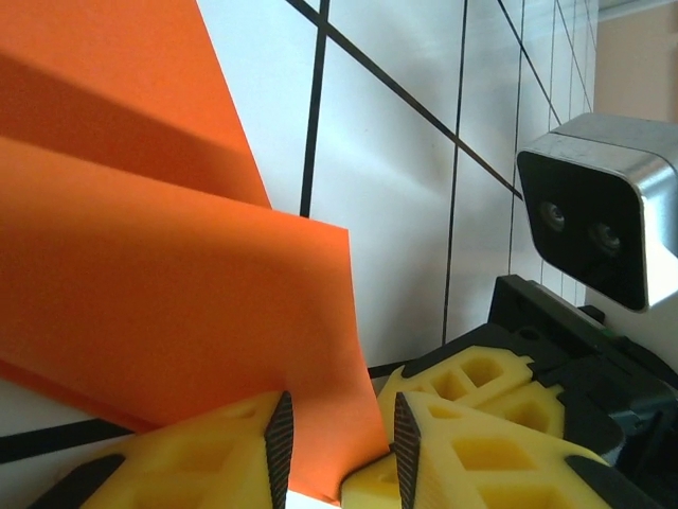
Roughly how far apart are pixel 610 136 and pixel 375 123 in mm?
67

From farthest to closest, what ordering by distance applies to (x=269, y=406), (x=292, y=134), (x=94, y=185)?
(x=292, y=134) > (x=269, y=406) > (x=94, y=185)

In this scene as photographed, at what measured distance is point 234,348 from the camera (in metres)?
0.08

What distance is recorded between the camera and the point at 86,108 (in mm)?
65

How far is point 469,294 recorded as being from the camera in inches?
8.45

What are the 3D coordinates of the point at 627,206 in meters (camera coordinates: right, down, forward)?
(0.068, -0.012, 0.097)

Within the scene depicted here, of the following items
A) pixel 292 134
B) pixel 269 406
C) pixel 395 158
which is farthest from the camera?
pixel 395 158

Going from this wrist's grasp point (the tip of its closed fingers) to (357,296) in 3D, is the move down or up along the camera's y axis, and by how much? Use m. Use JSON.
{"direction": "up", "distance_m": 0.022}

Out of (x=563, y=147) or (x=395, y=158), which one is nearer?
(x=563, y=147)

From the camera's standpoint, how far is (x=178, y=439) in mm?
71

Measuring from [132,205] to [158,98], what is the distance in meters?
0.02

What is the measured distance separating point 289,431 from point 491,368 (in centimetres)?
7.1

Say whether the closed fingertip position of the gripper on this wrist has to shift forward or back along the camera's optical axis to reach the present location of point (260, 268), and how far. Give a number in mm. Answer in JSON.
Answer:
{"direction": "back", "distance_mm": 18}

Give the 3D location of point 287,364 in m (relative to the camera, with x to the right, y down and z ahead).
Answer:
(-0.010, 0.022, 0.088)

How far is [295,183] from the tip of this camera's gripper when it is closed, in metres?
0.06

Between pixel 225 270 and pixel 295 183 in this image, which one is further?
pixel 295 183

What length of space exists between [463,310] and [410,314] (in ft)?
0.18

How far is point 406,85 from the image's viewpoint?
155mm

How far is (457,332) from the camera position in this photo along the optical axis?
0.20 meters

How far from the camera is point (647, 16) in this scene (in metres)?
0.65

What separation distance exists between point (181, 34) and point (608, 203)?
102mm

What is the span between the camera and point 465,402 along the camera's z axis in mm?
121

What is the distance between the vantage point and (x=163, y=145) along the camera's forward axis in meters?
0.07

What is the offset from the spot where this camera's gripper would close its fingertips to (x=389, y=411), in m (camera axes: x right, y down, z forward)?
(0.015, 0.013, 0.034)

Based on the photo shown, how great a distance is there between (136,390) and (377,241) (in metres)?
0.09

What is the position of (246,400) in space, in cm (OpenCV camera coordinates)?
(-1.9, 2.9, 8.6)
